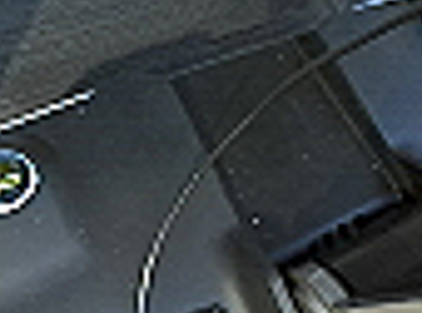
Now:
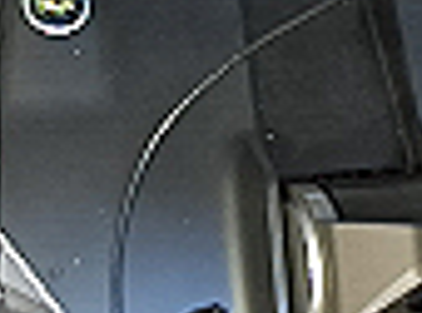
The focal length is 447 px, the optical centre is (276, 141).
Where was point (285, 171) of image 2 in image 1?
[280, 253]
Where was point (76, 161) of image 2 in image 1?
out of view
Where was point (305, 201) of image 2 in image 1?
[310, 284]
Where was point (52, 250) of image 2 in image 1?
out of view
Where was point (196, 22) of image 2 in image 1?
[145, 140]
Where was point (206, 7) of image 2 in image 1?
[150, 121]
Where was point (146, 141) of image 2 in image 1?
[139, 279]
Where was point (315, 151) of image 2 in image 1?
[303, 217]
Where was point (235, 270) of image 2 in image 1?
out of view
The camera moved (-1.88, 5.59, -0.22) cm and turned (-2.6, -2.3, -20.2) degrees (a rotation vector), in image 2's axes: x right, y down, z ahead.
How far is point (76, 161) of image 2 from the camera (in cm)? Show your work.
In image 1: out of view, so can't triangulate
Estimated depth ≈ 37.5 cm
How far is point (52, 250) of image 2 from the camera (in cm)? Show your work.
In image 1: out of view, so can't triangulate
Estimated depth ≈ 35.4 cm
